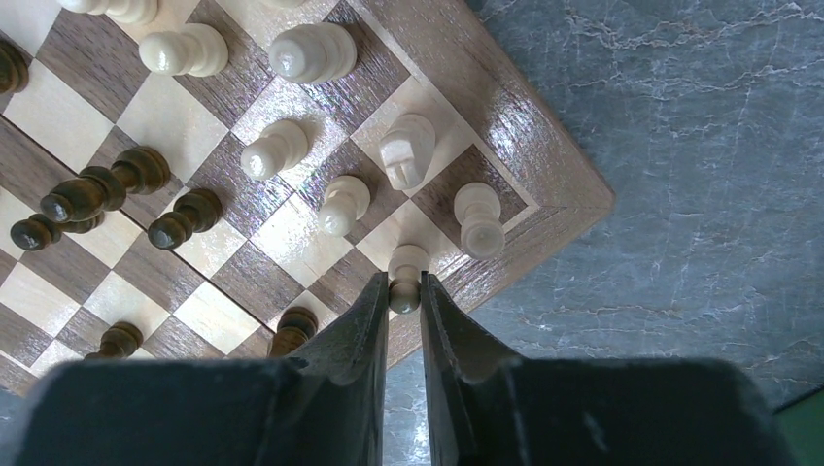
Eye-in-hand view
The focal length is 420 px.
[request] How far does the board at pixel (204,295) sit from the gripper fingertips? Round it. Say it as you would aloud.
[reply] Nine centimetres
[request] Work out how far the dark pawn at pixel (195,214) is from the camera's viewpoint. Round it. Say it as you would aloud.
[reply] Fifteen centimetres
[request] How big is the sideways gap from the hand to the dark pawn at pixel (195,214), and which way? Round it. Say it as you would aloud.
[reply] Left seven centimetres
